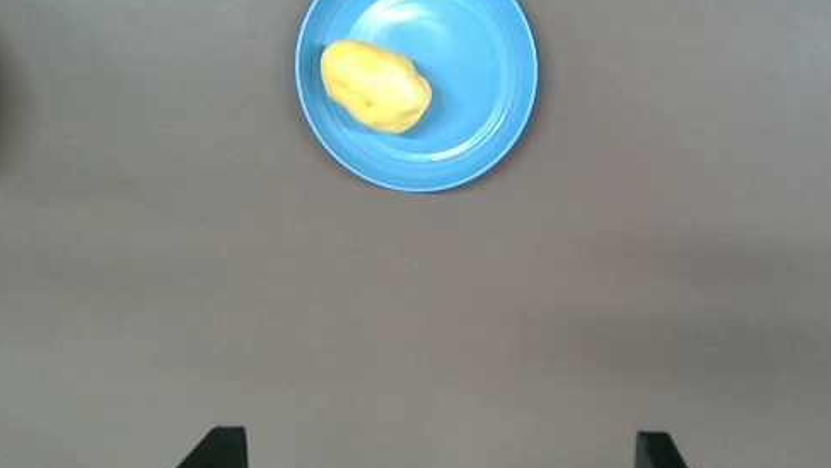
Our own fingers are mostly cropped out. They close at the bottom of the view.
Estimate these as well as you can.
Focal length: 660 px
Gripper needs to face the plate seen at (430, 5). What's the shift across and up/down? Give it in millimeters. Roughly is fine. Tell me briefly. About 35 millimeters to the left and 179 millimeters up.
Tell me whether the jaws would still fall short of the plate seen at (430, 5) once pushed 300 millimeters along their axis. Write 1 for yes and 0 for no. 1
